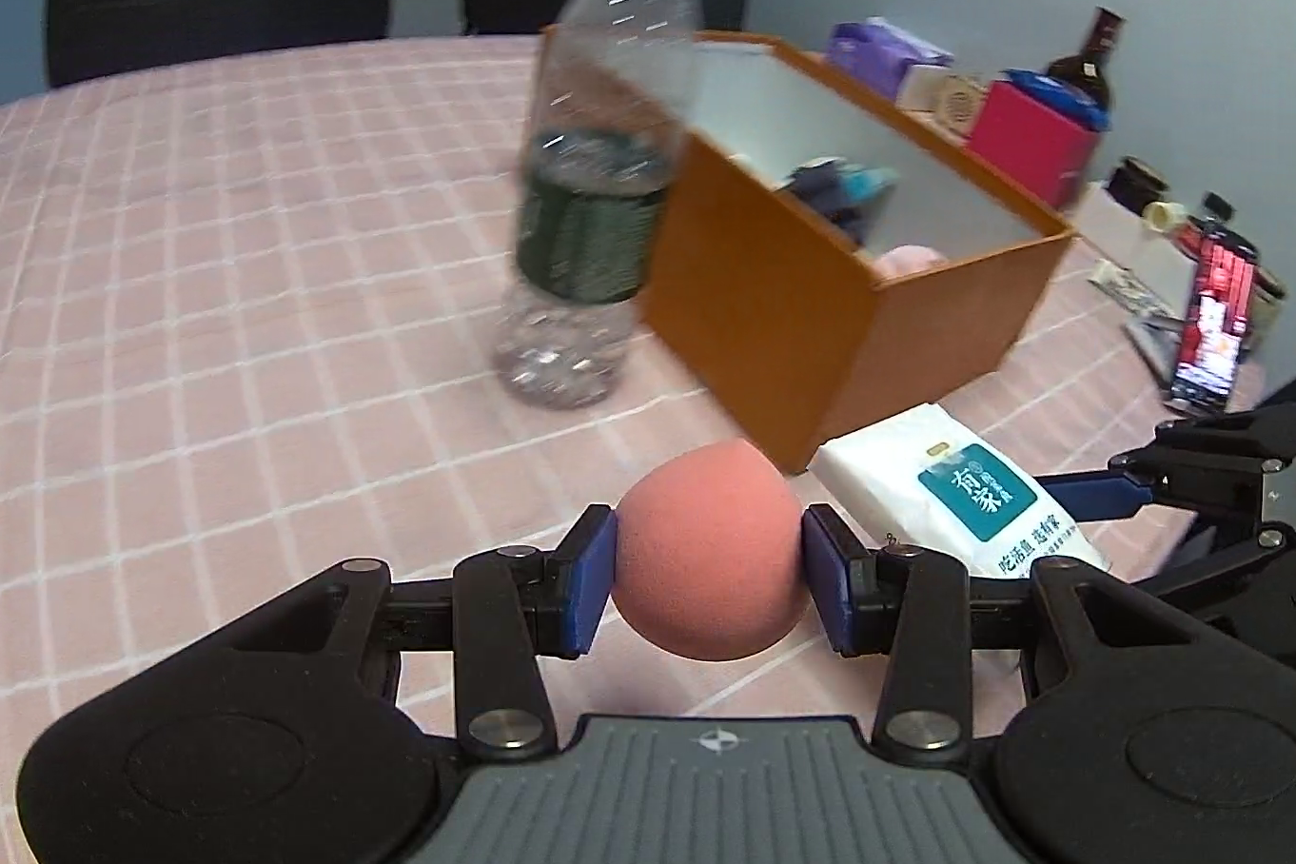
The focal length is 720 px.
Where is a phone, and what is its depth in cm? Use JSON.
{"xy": [1212, 326], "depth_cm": 49.6}
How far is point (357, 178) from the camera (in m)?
0.440
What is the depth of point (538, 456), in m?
0.312
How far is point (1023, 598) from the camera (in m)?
0.094
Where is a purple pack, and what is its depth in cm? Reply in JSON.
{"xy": [878, 47], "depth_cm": 90.1}
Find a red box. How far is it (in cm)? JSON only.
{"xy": [1033, 136], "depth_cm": 69.7}
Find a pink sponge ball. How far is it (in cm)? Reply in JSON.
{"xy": [707, 548], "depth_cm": 14.1}
